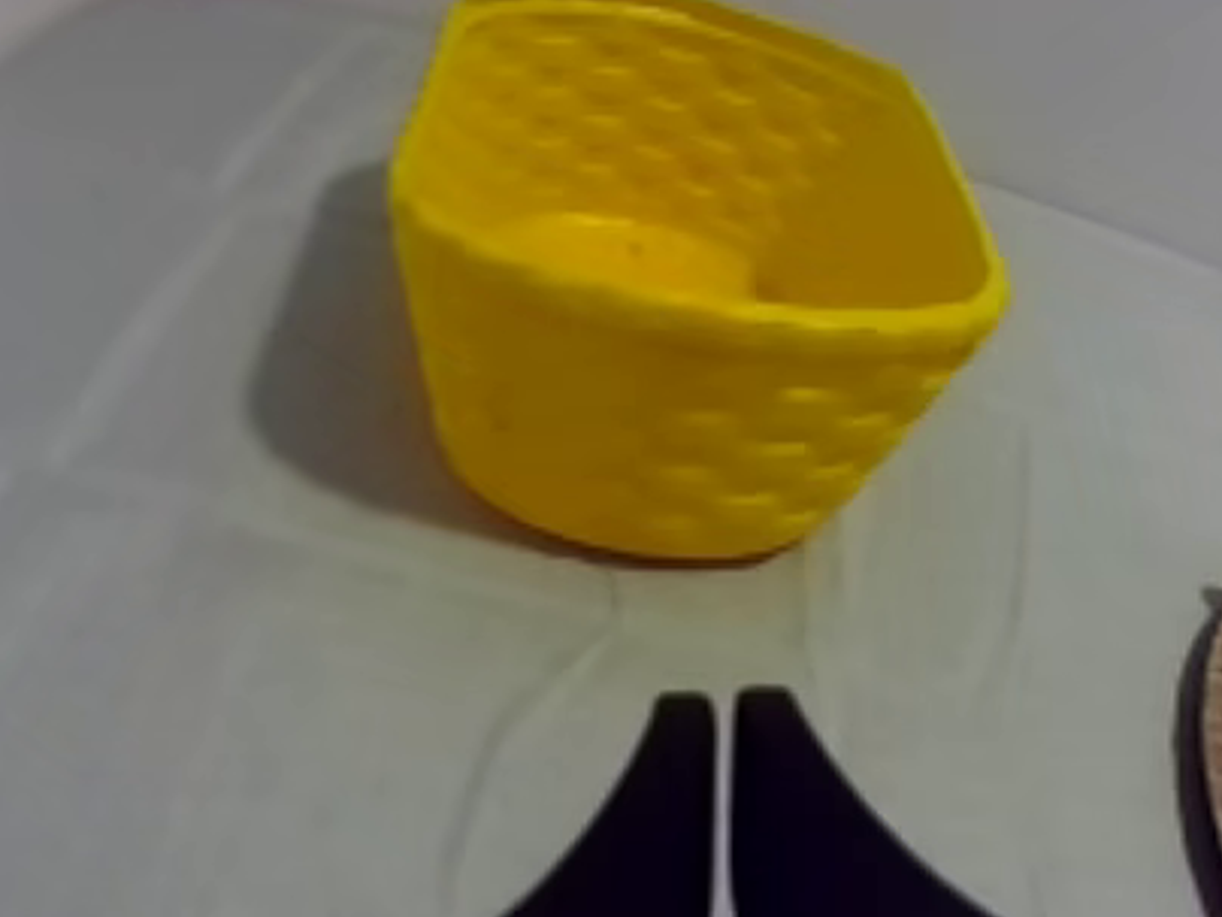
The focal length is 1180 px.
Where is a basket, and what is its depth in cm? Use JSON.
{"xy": [733, 198], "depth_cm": 51.2}
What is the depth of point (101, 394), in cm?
38.7
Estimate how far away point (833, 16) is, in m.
0.66
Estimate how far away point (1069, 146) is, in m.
0.70
